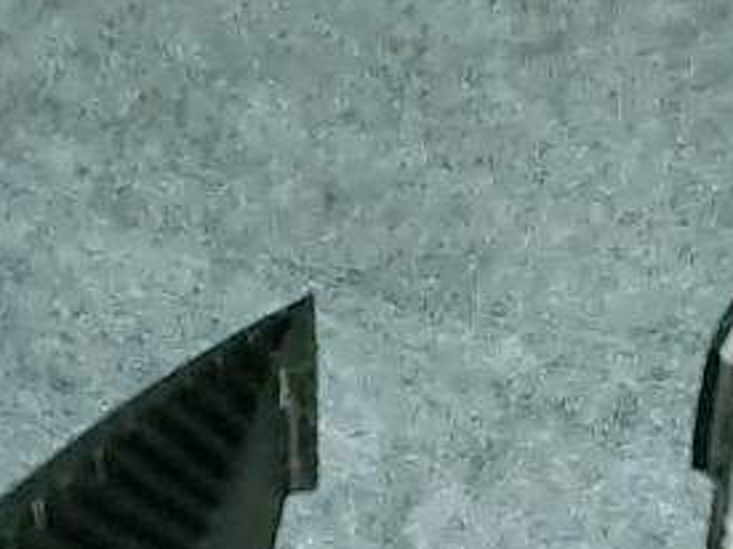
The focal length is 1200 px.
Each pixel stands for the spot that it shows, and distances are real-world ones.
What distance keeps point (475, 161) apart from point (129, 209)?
0.07 meters

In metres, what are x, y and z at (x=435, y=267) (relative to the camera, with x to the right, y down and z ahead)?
(0.013, -0.001, 0.230)

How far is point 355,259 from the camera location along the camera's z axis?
0.757ft

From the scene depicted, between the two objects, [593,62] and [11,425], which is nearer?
[593,62]

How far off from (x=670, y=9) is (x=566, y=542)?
0.10 meters

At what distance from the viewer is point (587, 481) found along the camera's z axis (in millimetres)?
235

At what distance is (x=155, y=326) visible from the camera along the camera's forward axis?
236mm

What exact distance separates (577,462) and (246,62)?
0.10 m

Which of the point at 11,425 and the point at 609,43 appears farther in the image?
the point at 11,425

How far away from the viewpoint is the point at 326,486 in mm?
240

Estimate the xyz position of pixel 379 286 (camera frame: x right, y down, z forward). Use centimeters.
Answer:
(0.3, 0.2, 23.1)

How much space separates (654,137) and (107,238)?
10.6cm

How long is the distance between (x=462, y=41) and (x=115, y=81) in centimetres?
6.6

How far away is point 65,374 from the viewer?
0.786ft

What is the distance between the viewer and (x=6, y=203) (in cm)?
23.4

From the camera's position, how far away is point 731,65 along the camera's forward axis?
0.720 feet

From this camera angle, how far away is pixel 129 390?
239mm

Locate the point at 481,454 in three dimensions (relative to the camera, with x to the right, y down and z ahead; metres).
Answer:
(0.022, 0.034, 0.236)

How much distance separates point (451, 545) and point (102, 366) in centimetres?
7.6

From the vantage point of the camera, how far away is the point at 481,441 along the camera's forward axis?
23.5 cm
